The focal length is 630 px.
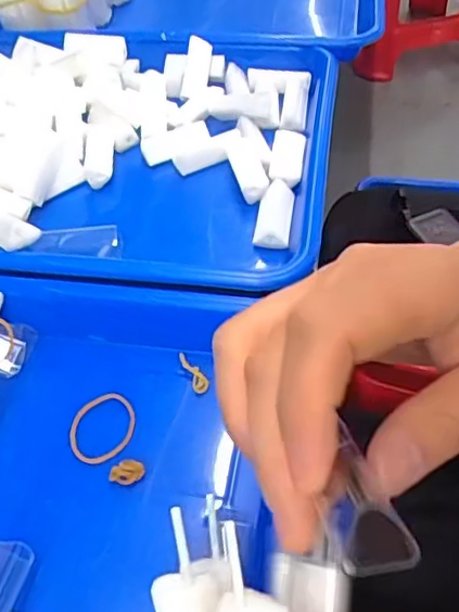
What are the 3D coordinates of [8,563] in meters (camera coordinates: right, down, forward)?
(-0.085, 0.099, 0.253)

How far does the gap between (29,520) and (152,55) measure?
360mm

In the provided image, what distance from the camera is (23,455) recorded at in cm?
30.1

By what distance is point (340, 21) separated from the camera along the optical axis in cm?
56.0

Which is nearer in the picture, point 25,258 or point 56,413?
point 56,413

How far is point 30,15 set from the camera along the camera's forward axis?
0.514 m

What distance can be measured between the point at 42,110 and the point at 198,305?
8.59 inches

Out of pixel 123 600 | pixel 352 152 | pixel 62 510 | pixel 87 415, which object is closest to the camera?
pixel 123 600

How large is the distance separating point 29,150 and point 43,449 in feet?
0.704

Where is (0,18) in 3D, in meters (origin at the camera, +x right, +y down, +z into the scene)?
(-0.186, -0.233, 0.517)

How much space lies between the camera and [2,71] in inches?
18.65

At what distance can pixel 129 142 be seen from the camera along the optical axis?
0.439 m

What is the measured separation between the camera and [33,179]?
1.347 feet

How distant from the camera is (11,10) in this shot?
20.21 inches

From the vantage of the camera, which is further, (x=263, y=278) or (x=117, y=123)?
(x=117, y=123)

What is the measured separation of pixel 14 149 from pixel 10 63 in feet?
0.335

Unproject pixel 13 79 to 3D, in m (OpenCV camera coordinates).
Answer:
(-0.158, -0.166, 0.466)

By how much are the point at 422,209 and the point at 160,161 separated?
387mm

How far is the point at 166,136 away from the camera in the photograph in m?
0.426

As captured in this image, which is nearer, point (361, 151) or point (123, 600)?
point (123, 600)

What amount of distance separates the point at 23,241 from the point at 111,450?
0.130 meters

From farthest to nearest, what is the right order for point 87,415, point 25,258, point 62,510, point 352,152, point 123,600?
point 352,152
point 25,258
point 87,415
point 62,510
point 123,600

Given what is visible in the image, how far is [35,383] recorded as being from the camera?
0.324 meters
